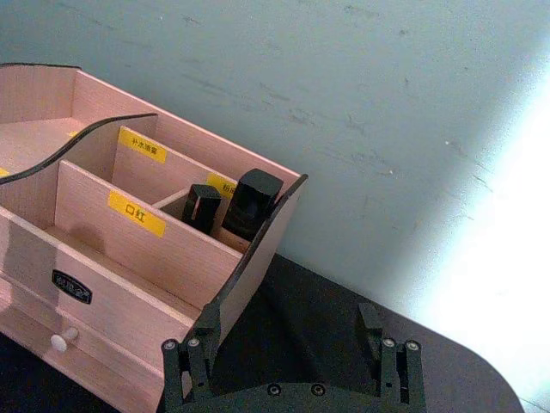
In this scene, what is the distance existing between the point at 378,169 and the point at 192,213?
9.04 inches

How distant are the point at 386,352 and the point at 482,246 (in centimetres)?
32.0

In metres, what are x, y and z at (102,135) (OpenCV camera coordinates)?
(-0.143, -0.060, 0.283)

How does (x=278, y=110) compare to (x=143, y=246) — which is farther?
(x=278, y=110)

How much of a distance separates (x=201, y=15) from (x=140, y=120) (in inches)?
6.05

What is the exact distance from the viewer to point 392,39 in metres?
0.336

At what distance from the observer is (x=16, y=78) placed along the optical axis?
0.305 m

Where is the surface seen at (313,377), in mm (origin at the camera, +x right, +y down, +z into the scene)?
(34, 145, 286)

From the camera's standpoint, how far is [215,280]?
241mm

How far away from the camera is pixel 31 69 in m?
0.313

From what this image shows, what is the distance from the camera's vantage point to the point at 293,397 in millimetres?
100

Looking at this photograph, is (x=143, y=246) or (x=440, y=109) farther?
(x=440, y=109)

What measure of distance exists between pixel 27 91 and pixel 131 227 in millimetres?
193

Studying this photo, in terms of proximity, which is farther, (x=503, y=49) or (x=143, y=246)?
(x=503, y=49)

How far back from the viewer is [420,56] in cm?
33.4

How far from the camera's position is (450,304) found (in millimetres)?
421

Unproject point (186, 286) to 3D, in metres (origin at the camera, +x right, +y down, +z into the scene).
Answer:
(-0.064, 0.059, 0.251)

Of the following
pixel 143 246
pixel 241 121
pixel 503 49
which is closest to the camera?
pixel 143 246

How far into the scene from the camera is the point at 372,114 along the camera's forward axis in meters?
0.366

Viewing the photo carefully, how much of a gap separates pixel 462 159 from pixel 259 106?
0.758ft

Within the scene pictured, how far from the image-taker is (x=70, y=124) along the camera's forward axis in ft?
1.189

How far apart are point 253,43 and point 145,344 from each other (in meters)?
0.319

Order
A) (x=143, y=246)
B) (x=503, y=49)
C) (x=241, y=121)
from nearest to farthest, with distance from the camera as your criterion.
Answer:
(x=143, y=246) < (x=503, y=49) < (x=241, y=121)
